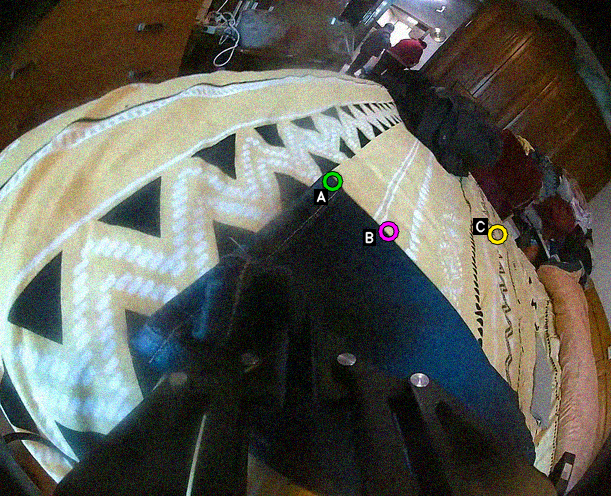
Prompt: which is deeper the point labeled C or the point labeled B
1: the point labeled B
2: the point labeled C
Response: 2

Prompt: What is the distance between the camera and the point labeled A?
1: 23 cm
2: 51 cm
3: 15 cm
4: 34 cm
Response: 1

